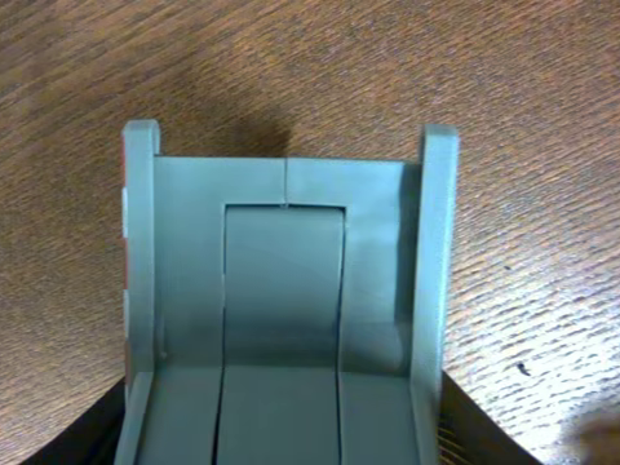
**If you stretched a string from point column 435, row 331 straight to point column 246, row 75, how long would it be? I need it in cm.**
Just about 8.7 cm.

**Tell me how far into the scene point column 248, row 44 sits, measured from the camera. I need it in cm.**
Approximately 11.8 cm.

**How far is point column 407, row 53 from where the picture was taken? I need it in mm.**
Maybe 121 mm.

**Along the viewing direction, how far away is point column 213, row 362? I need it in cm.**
It's roughly 7.3 cm from the lens.

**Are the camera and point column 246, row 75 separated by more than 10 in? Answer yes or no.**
No

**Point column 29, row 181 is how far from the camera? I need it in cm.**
11.9 cm, roughly.

